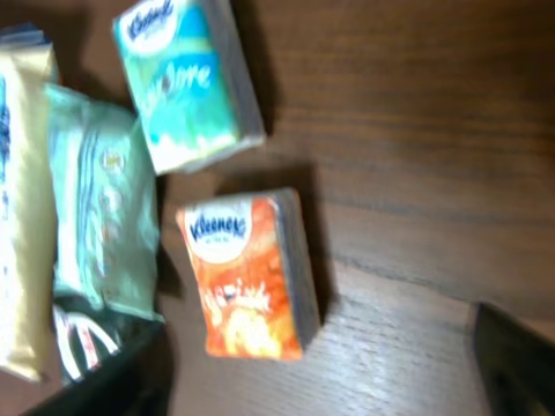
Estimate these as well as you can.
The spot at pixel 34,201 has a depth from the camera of 233 millimetres.
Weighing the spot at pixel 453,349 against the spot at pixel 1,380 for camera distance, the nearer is the spot at pixel 453,349.
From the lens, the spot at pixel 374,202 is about 162 millimetres away.
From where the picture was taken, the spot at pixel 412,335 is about 164 millimetres away.
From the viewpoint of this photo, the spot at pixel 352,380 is 182 millimetres away.
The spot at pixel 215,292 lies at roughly 168 millimetres from the camera.
